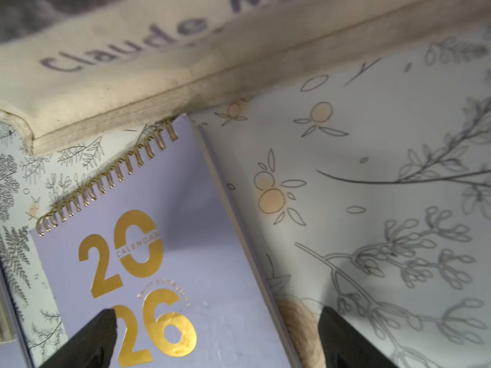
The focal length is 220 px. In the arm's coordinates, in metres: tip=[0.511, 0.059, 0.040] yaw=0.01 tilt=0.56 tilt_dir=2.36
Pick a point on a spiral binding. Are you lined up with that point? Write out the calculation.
Spiral binding: at (47, 222)
Where the gripper would land: (225, 305)
Error right in the image ~ -0.137 m
Error up in the image ~ 0.026 m
Image right, in the arm's axes = (cos(yaw), sin(yaw)) = (cos(0.01), sin(0.01)) = (1.000, 0.010)
Image up, in the arm's axes = (-sin(yaw), cos(yaw)) = (-0.010, 1.000)
Move = error right * image right + error up * image up = -0.137 * (1.000, 0.010) + 0.026 * (-0.010, 1.000) = (-0.137, 0.025) m
Target = tip + move = (0.511, 0.059) + (-0.137, 0.025) = (0.374, 0.084) m
Length of the move = sqrt((-0.137)**2 + 0.025**2) = 0.139 m
Lined up (within 0.02 m)? 0.139 >= 0.02, so no
